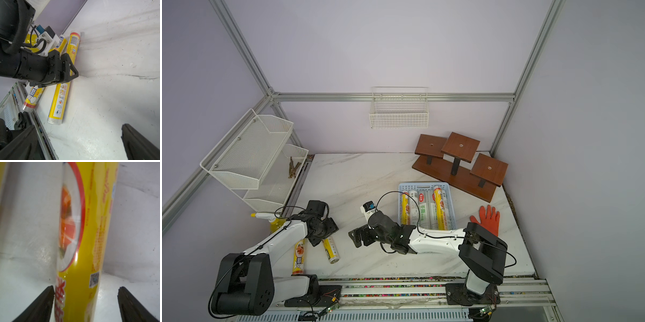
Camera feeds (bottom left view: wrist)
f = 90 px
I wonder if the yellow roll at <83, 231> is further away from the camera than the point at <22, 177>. No.
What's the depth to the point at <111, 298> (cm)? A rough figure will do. 11 centimeters.
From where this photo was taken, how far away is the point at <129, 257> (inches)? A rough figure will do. 4 inches.
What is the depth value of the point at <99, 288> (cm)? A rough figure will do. 11 centimeters.
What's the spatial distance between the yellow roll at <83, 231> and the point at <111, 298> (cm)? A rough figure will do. 10 centimeters.
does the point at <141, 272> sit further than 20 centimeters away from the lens No.
